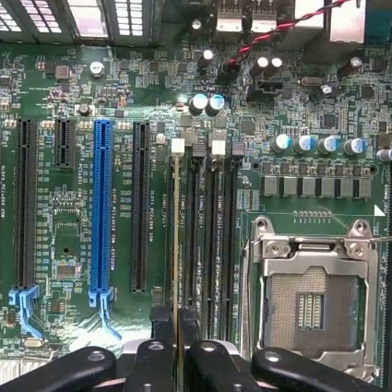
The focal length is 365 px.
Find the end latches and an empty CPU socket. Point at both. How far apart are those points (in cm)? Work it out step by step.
End latches: pixel (179, 146), depth ≈ 18.0 cm
Empty CPU socket: pixel (313, 297), depth ≈ 20.0 cm
Gap in the image plane ≈ 11.0 cm
Depth gap = 20.0 − 18.0 = 2.0 cm
Total distance = √(gap in the image plane² + depth gap²) = √(11.0² + 2.0²) = 11.2 cm
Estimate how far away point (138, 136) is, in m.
0.190
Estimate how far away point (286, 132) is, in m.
0.200
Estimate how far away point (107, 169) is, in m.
0.190
